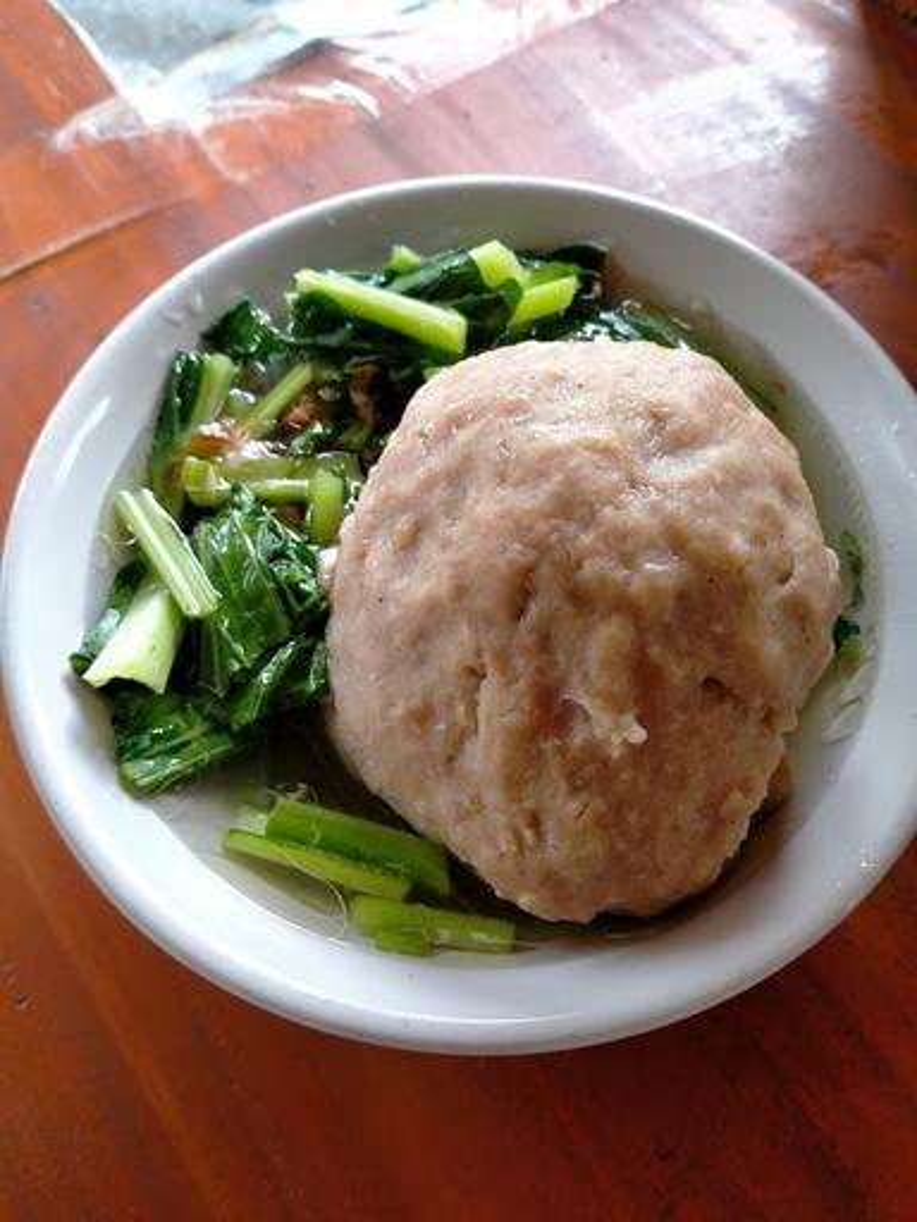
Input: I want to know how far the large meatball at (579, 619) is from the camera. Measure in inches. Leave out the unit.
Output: 11.6
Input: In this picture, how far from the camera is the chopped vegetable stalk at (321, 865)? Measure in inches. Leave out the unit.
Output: 12.8
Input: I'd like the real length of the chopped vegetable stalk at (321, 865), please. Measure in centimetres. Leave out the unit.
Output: 3.3
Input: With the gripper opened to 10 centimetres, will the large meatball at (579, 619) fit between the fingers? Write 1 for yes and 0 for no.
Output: 1
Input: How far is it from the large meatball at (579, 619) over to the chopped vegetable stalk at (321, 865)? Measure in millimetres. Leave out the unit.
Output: 68
